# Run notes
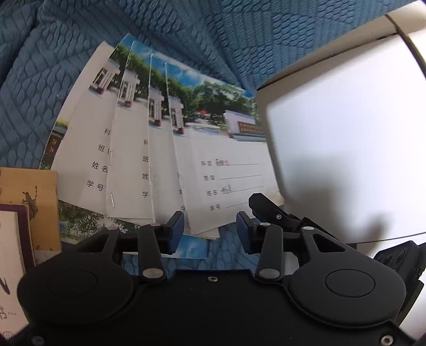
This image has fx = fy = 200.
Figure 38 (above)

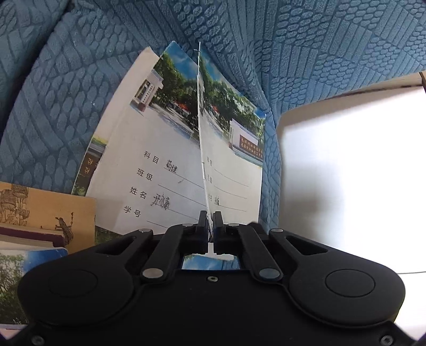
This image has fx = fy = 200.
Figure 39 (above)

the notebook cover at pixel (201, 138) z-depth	189 mm
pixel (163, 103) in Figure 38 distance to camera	193 mm
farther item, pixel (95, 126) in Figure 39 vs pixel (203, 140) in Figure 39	pixel (203, 140) in Figure 39
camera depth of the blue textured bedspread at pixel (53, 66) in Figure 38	122 mm
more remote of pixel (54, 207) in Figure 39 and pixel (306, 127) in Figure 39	pixel (306, 127) in Figure 39
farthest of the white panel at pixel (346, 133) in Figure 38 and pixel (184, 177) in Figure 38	the white panel at pixel (346, 133) in Figure 38
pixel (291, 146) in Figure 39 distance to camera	372 mm
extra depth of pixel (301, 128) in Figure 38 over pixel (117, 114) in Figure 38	196 mm
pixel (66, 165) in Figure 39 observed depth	106 mm
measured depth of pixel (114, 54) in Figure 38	163 mm
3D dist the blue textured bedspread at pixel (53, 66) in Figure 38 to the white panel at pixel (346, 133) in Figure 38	411 mm
